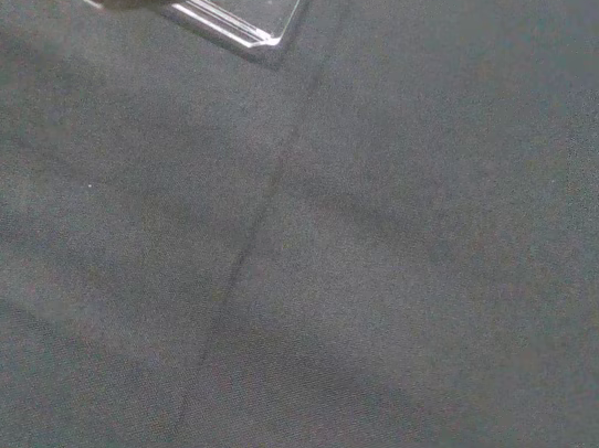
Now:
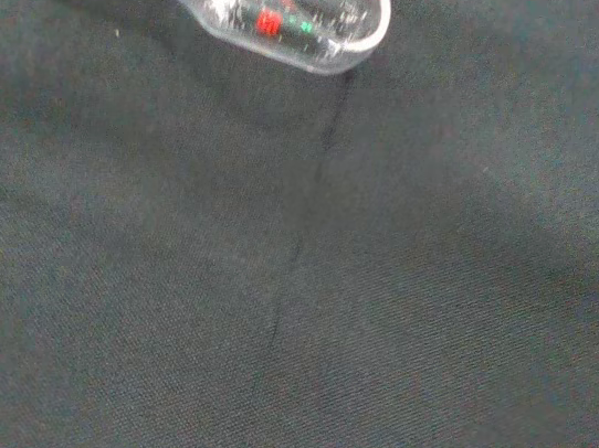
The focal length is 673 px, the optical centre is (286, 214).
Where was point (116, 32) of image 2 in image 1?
[87, 182]
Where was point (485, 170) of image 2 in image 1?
[342, 306]
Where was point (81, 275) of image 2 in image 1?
[42, 364]
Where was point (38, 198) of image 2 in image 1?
[16, 303]
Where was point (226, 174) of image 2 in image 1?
[156, 295]
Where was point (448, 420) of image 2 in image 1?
out of view
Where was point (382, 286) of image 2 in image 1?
[260, 387]
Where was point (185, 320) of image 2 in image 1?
[114, 403]
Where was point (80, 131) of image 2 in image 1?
[52, 256]
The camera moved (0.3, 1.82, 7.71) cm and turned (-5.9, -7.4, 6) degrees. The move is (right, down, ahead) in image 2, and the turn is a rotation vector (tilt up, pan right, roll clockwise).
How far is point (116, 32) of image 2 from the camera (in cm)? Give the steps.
In image 1: (87, 182)
Lens distortion: small
With the camera's turn undone = (87, 182) rotated by (5.9, 7.4, -6) degrees = (171, 130)
Shift in y = 130 − 32 = 98 px
Pixels from centre = 130 − 214 = -84 px
Depth = (focal length × move down − pixels from centre × move ahead) / shift = (673 × 1.82 − (-84) × 7.71) / 98 = (1224.86 − (-647.64)) / 98 = 1872.5 / 98 = 19.1 cm
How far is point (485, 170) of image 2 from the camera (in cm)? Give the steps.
In image 1: (342, 306)
Lens distortion: small
With the camera's turn undone = (342, 306) rotated by (5.9, 7.4, -6) degrees = (436, 226)
Shift in y = 226 − 170 = 56 px
Pixels from centre = 226 − 214 = 12 px
Depth = (focal length × move down − pixels from centre × move ahead) / shift = (673 × 1.82 − 12 × 7.71) / 56 = (1224.86 − 92.52) / 56 = 1132.34 / 56 = 20.2 cm
